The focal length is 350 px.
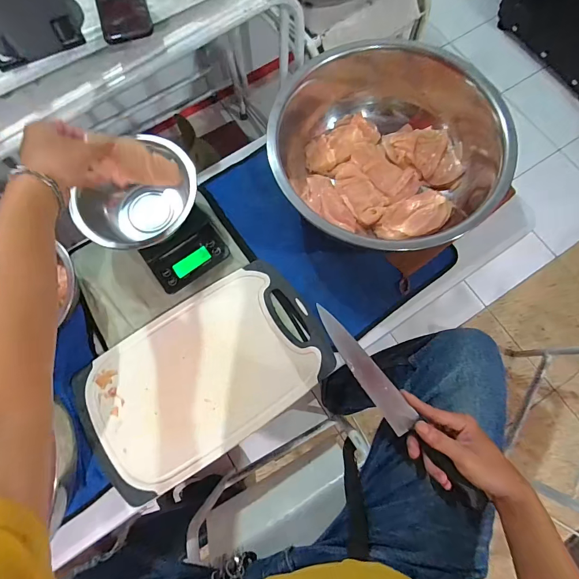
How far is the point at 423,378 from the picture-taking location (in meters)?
0.529

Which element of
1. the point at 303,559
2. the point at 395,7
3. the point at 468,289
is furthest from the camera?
the point at 468,289

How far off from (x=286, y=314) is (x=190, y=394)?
0.197 metres

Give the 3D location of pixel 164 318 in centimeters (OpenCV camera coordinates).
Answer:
(-20.7, 4.7, 57.8)

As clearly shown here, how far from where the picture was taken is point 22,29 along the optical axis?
455 mm

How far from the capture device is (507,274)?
1136 millimetres

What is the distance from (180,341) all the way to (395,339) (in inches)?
27.48

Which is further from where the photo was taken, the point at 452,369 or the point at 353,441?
the point at 353,441

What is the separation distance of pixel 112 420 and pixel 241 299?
0.270m

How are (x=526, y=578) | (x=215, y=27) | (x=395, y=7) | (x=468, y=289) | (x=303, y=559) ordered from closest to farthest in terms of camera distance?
(x=526, y=578), (x=303, y=559), (x=215, y=27), (x=395, y=7), (x=468, y=289)

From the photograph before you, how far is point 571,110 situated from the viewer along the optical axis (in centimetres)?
125.2

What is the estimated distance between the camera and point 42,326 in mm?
298

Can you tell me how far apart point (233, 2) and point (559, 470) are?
1300 millimetres

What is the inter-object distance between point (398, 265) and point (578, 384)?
88.1cm

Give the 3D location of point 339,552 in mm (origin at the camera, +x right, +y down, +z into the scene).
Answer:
(66, 342, 452)

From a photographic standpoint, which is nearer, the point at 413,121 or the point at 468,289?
the point at 413,121

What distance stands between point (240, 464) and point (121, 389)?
1.795ft

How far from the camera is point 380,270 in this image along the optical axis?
59.5 centimetres

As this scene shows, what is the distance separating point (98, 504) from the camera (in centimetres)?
49.8

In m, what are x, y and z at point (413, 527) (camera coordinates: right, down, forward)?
(0.162, 0.312, 0.454)

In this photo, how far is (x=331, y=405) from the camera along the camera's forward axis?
0.878 meters

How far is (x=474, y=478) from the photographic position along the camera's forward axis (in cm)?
40.1

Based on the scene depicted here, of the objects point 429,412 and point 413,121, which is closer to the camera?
point 429,412
